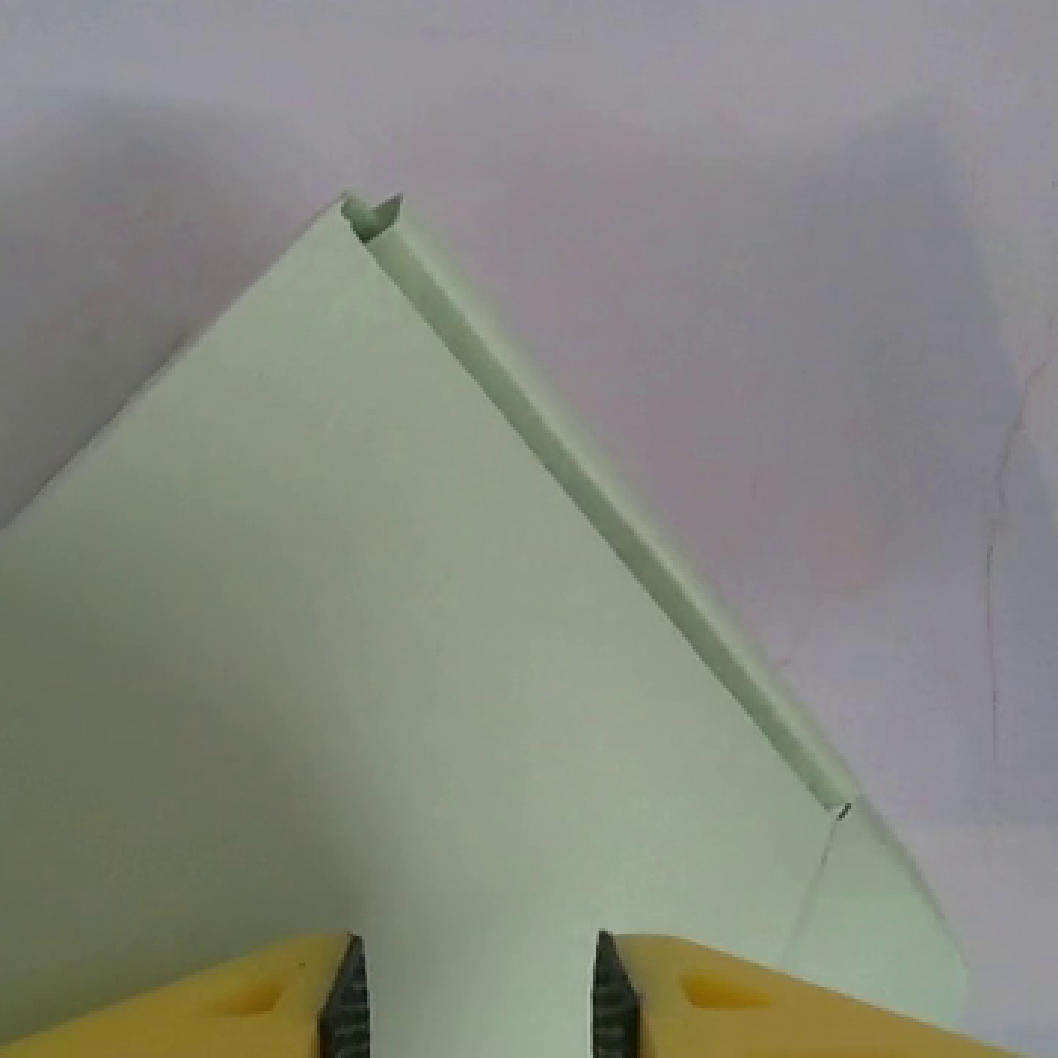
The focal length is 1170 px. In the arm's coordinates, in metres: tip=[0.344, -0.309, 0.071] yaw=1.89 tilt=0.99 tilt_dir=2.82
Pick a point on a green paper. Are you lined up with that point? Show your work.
Green paper: pixel (336, 650)
Going straight down, the gripper lands at: (369, 984)
Offset right in the picture ≈ -0.006 m
Offset up in the picture ≈ 0.029 m
Picture right, in the arm's axes = (cos(yaw), sin(yaw)) = (cos(1.89), sin(1.89)) = (-0.314, 0.949)
Picture up, in the arm's axes = (-sin(yaw), cos(yaw)) = (-0.949, -0.314)
Move = offset right · picture right + offset up · picture up = -0.006 · (-0.314, 0.949) + 0.029 · (-0.949, -0.314) = (-0.026, -0.015) m
New position = tip + move = (0.344, -0.309) + (-0.026, -0.015) = (0.318, -0.324) m
Distance to move = √((-0.026)² + (-0.015)²) = 0.030 m
Lined up (within 0.02 m)? 0.030 ≥ 0.02, so no
